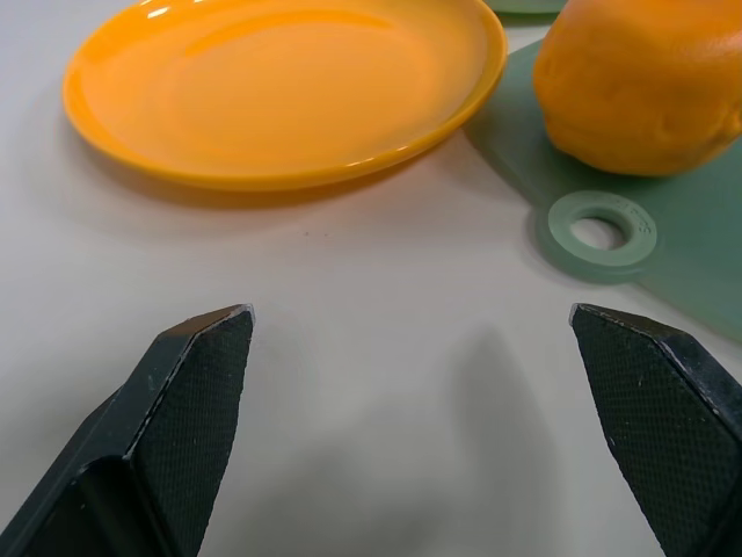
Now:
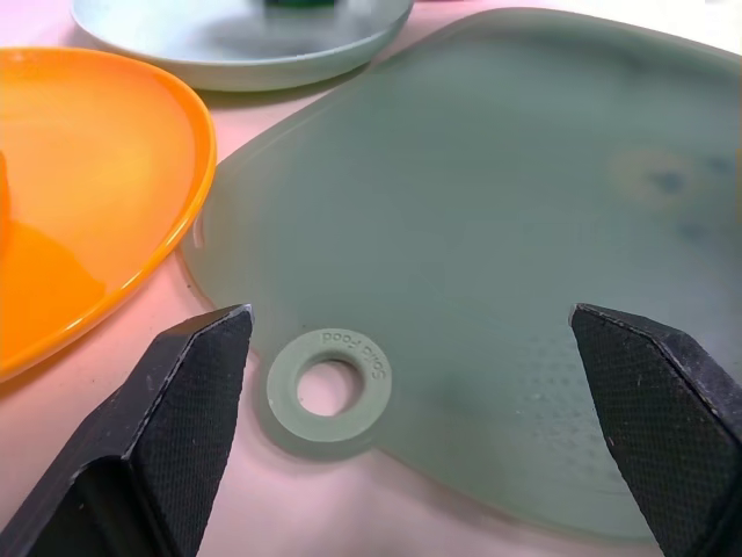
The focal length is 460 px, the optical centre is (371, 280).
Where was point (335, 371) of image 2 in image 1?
[599, 226]
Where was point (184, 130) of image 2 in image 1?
[471, 37]
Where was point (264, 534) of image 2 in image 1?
[543, 313]
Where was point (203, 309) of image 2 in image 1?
[486, 166]
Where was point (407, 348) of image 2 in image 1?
[668, 220]
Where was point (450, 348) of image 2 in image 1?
[709, 227]
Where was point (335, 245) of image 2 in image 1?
hidden
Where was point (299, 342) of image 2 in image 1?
[575, 196]
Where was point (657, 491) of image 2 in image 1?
on the gripper
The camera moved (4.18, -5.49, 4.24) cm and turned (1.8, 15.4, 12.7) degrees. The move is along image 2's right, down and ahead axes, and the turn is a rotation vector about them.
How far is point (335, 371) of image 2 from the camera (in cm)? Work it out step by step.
Same point in image 1: (599, 226)
Lens distortion: small
Without the rotation = (599, 226) rotated by (-1.8, -15.4, -12.7) degrees = (447, 213)
Disparity in y = 213 − 371 = -158 px
Pixels from centre = 213 − 280 = -67 px
Depth = (focal length × move down − pixels from centre × move ahead) / disparity = (460 × (-5.49) − (-67) × 4.24) / (-158) = (-2525.4 − (-284.08)) / (-158) = -2241.32 / (-158) = 14.2 cm
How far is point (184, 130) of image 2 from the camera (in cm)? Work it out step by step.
Same point in image 1: (471, 37)
Lens distortion: small
Without the rotation = (471, 37) rotated by (-1.8, -15.4, -12.7) degrees = (293, 55)
Disparity in x = 293 − 184 = 109 px
Pixels from centre = 293 − 371 = -78 px
Depth = (focal length × move right − pixels from centre × move ahead) / disparity = (460 × 4.18 − (-78) × 4.24) / 109 = (1922.8 − (-330.72)) / 109 = 2253.52 / 109 = 20.7 cm
